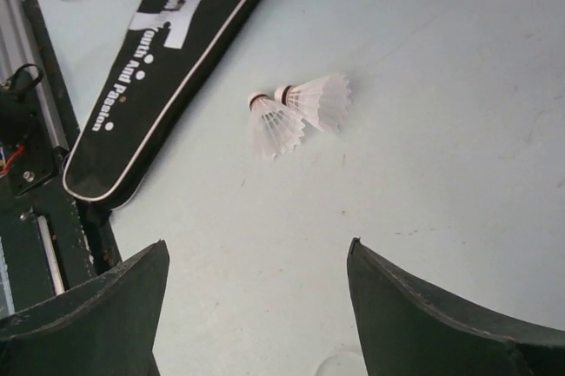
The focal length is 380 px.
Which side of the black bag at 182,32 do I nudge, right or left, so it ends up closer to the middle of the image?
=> left
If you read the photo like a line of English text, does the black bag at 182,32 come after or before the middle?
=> before
